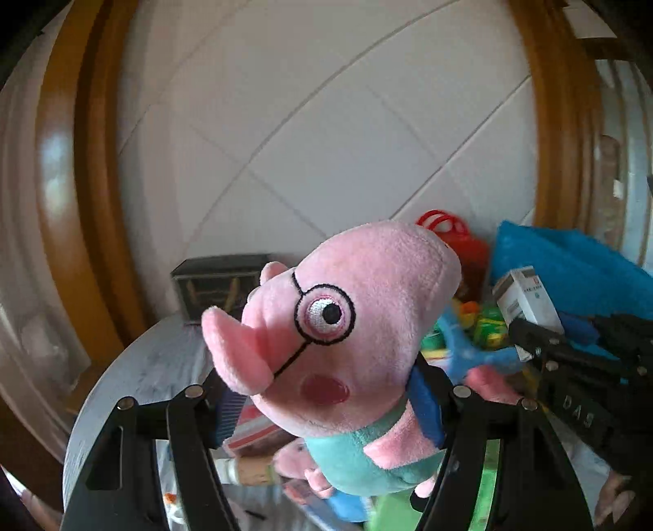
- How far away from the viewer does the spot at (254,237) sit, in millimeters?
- 701 millimeters.
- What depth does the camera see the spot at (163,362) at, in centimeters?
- 52.2 centimeters.
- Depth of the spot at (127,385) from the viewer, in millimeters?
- 428 millimeters.
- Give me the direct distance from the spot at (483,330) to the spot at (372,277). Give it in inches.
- 16.3 inches.
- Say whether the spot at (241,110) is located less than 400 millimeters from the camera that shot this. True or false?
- False.
